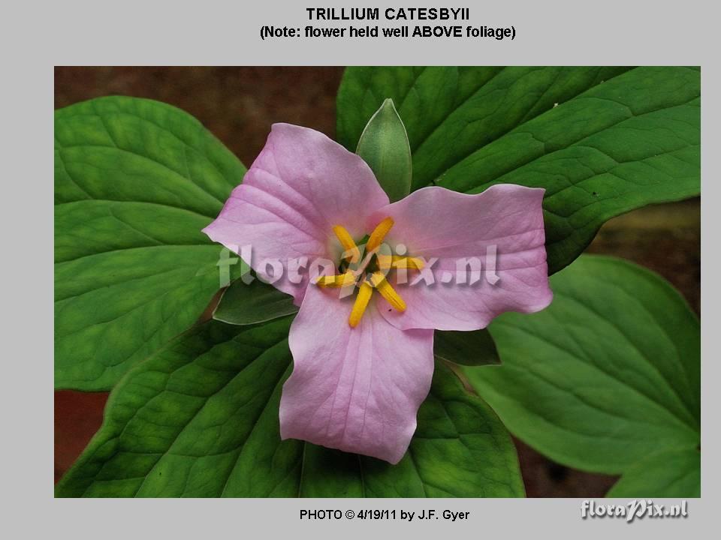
What's the depth of the green leaf at (244, 448) in this frame? Reply in plain English. -> Approximately 9.3 inches.
From the camera, how far is the pink trillium flower at (360, 322)? Reply in plain English. -> Roughly 8.5 inches.
Order pixel (181, 261) and pixel (378, 396) by distance to the camera: which is closest? Reply in plain English. -> It looks like pixel (378, 396) is nearer.
What is the Euclidean distance between the pink petal at (298, 202) and the green leaf at (244, 448)? Reply in plain English. -> roughly 2.6 inches
How much extra distance from the camera does pixel (77, 230) have compared with the pink petal at (298, 202)? Reply in plain English. -> My estimate is 1.9 inches.
What's the camera's distance to pixel (596, 187)? Reply in plain English. -> It's 8.8 inches away.
What is the distance between pixel (596, 187) and the pink trillium flower at (360, 322), measured point to point? Reply in plain English. -> Straight line: 2.4 inches.
